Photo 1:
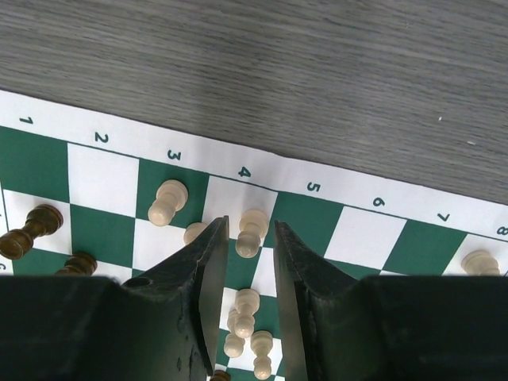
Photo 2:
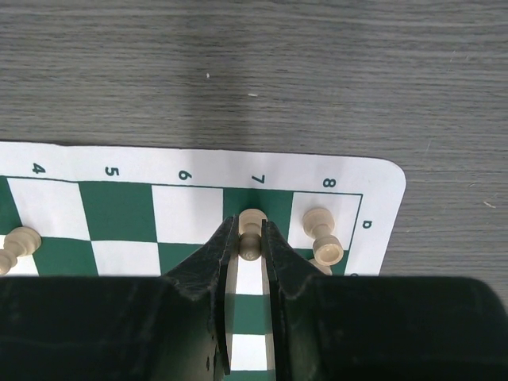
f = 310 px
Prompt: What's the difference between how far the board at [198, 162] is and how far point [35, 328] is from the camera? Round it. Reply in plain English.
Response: Looks like 0.12 m.

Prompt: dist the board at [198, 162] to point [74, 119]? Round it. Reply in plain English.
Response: 0.06 m or so.

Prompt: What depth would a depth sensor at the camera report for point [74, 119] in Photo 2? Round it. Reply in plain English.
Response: Estimated at 0.15 m.

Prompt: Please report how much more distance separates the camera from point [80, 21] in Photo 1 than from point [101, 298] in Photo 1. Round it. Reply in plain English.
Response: Estimated 0.10 m.

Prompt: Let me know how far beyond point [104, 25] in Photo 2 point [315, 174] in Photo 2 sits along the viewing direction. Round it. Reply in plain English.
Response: Roughly 0.03 m.

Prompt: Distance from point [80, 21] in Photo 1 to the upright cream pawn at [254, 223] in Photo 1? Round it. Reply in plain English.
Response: Approximately 0.12 m.

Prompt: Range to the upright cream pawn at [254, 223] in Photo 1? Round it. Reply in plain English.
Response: Looks like 0.16 m.

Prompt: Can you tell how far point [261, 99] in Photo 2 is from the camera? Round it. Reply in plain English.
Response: The camera is 0.14 m from point [261, 99] in Photo 2.

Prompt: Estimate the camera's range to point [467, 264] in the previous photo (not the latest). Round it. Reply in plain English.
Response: Approximately 0.18 m.

